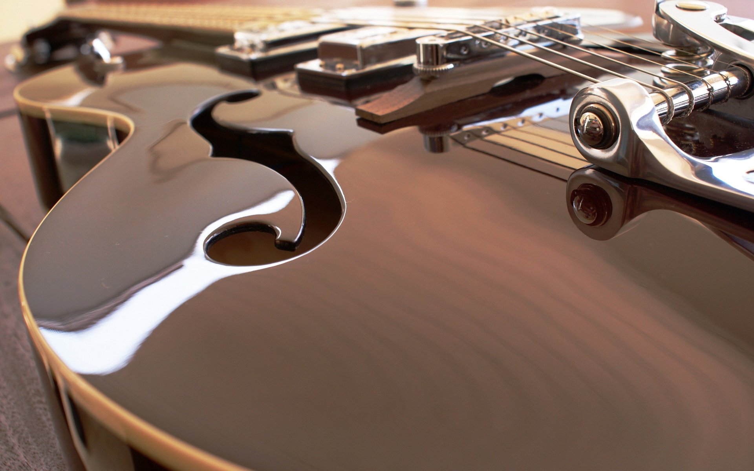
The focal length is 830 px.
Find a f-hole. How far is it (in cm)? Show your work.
Location: (284, 165)
Opposite edges: (226, 95), (301, 252)
Span in the image = sqrt((301 - 226)^2 + (252 - 95)^2) = 174 px
Actual span: about 7.0 cm
Depth = focal length * actual span / span in the image = 830 * 7.0 / 174 = 33.4 cm
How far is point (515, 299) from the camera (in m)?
0.242
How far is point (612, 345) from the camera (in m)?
0.226
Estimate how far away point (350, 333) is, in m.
0.234
